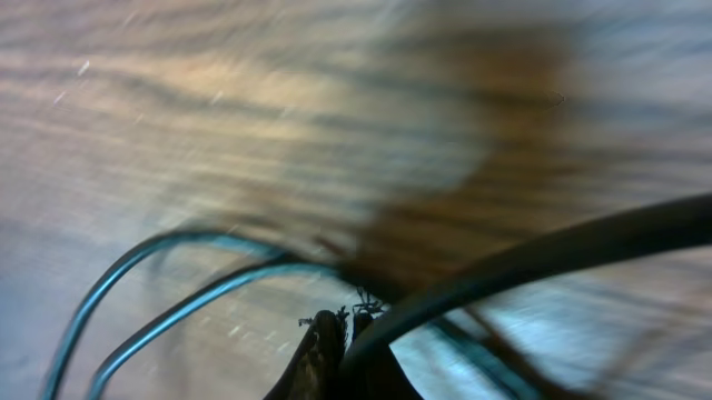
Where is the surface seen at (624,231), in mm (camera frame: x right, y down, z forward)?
(59, 7, 78)

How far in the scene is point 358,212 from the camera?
0.101m

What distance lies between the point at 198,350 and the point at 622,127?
16.0 centimetres

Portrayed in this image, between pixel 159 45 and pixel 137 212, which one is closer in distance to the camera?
pixel 159 45

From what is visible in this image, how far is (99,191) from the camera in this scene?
139mm

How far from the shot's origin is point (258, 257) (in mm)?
119

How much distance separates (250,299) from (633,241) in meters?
0.112

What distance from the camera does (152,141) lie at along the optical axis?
0.394ft

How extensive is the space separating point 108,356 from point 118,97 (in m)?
0.132

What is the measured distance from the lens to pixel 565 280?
8.6 cm

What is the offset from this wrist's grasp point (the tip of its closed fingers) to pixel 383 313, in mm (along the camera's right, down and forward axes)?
(9, 0, 13)

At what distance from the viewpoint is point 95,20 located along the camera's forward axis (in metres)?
0.113

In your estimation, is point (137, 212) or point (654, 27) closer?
point (654, 27)

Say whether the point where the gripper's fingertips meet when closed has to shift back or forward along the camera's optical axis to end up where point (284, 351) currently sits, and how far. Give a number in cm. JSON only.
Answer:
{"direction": "forward", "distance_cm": 3.5}

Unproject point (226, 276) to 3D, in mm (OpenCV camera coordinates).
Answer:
(-45, 28, 128)

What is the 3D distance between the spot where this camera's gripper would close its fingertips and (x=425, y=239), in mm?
31

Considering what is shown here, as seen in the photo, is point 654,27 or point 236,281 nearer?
point 654,27

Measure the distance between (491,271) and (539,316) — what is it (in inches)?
0.65

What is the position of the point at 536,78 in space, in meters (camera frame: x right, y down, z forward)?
(0.039, -0.025, 0.075)

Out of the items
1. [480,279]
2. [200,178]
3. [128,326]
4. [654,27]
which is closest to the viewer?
[654,27]

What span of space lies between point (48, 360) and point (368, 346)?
0.745ft

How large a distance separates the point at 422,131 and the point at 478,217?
2.5cm

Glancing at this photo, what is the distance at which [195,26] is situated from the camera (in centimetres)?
10.1

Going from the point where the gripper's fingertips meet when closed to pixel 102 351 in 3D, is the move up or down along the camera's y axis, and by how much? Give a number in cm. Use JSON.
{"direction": "down", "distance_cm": 4.1}

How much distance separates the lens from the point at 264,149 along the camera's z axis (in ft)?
0.345

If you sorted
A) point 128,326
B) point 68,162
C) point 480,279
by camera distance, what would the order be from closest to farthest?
point 480,279
point 68,162
point 128,326

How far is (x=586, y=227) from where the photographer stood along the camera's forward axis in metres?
0.081
